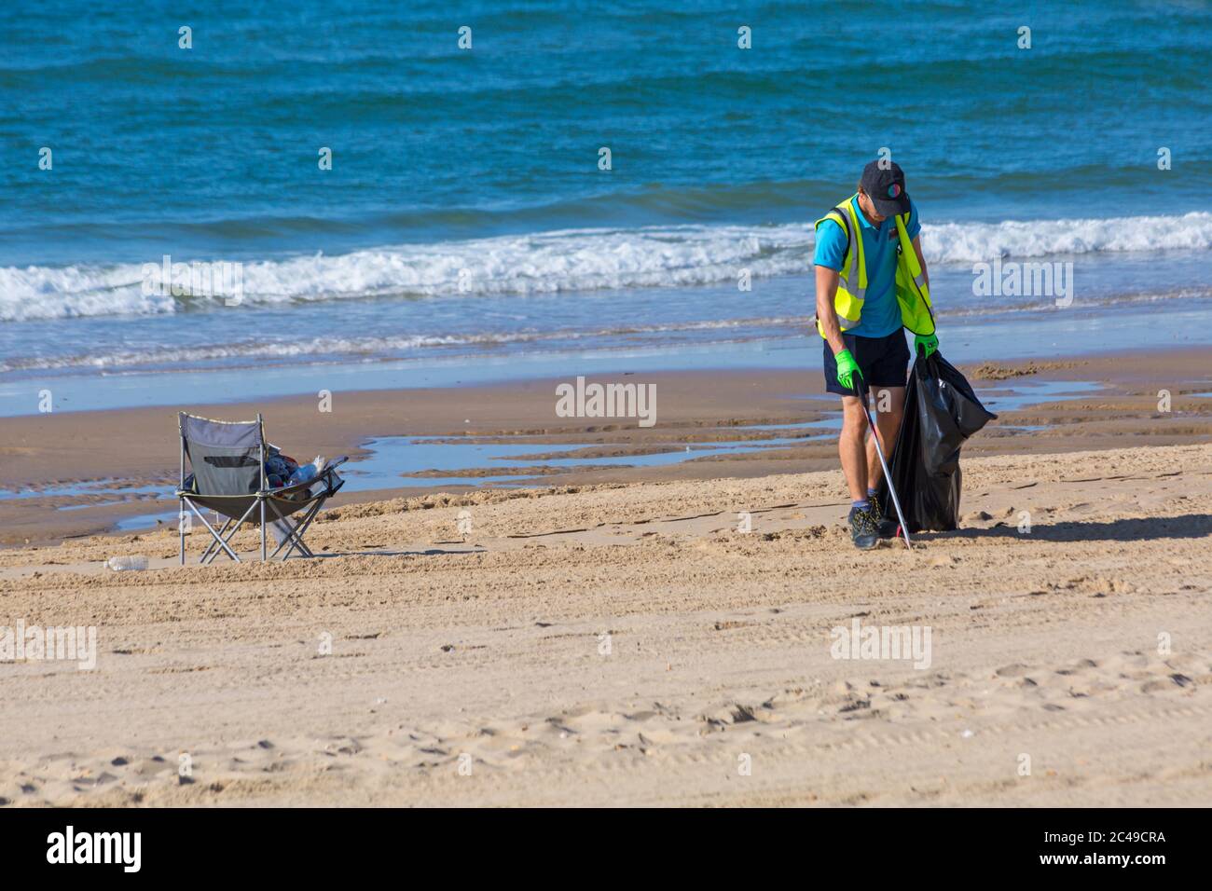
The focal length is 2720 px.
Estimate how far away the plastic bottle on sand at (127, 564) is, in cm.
1263.3
